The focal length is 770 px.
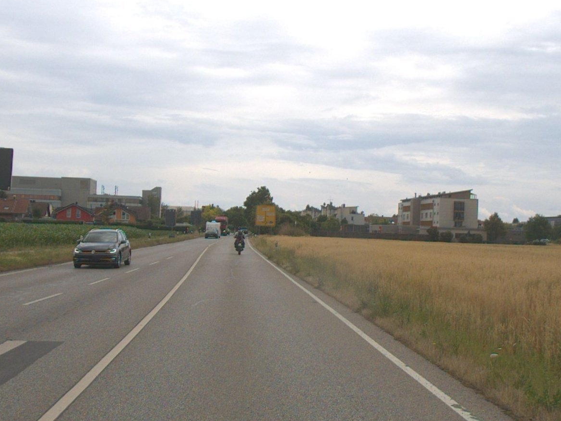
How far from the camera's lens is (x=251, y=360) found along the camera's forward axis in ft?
31.2

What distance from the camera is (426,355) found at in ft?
33.8

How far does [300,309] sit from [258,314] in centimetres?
152

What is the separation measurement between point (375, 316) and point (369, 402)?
7.15 meters

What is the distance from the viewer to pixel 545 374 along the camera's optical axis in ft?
26.4

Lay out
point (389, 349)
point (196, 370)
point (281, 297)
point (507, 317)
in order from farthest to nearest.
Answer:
point (281, 297) > point (507, 317) > point (389, 349) > point (196, 370)

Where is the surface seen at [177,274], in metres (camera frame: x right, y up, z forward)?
(-3.73, -2.20, 27.90)

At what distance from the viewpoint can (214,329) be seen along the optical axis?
40.9 feet

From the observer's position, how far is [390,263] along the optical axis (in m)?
24.5

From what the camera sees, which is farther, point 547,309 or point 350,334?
point 350,334

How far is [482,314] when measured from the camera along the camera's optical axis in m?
12.5

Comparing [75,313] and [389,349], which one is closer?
[389,349]

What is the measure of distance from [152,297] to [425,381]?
1071 centimetres

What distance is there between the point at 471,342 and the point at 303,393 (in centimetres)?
364

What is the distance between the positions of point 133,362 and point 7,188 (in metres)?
22.8

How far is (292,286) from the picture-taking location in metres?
23.9

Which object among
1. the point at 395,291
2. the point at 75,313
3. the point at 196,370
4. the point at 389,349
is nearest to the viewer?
the point at 196,370

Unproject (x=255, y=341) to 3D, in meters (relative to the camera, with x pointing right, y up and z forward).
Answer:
(-0.36, -1.81, 11.24)

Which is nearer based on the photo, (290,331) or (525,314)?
(525,314)

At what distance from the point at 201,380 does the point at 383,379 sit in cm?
199

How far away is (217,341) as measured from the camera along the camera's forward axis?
11.2 metres

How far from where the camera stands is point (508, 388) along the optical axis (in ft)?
25.1

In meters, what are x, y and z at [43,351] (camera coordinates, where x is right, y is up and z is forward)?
(-2.99, -1.68, 9.63)
